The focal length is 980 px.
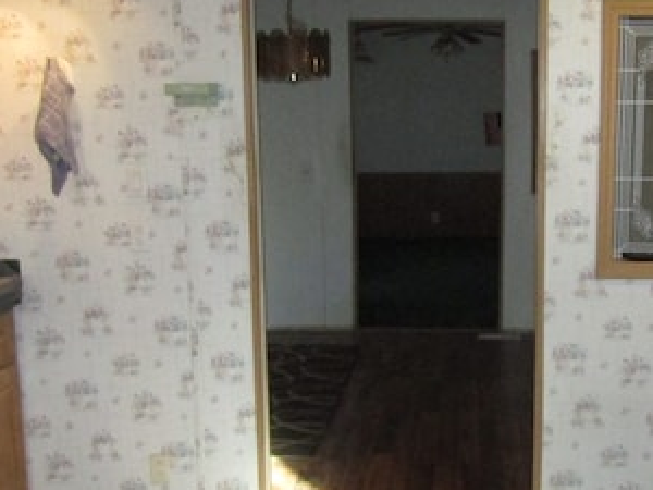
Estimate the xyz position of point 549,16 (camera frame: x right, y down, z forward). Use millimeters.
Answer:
(768, -786, 3315)

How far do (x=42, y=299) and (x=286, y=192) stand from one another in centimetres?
331

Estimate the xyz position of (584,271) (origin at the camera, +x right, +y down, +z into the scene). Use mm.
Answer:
(924, 93, 3417)

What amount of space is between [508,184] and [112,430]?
343cm

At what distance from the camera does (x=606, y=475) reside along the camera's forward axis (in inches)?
138

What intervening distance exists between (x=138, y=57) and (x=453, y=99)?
8545 mm

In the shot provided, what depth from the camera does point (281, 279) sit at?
693 cm

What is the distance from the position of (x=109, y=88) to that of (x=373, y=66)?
338 inches

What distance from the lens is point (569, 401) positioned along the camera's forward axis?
3486mm

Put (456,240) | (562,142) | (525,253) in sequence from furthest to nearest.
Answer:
(456,240) > (525,253) > (562,142)

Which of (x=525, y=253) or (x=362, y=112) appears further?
(x=362, y=112)

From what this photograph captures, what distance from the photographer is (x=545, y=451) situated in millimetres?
3538

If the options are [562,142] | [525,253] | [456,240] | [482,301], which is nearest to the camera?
[562,142]

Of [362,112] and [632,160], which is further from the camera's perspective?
[362,112]

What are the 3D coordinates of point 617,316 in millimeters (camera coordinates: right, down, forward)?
(1047, 259, 3423)

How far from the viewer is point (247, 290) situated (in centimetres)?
361

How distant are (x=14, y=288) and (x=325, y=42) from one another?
3038 millimetres

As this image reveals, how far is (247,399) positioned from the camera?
3.68m

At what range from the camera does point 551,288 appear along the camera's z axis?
11.3 ft

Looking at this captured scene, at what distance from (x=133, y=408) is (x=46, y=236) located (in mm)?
710

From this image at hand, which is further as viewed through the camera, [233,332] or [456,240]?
[456,240]

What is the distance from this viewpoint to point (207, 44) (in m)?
3.51

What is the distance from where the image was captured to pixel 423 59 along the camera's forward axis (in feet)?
38.7
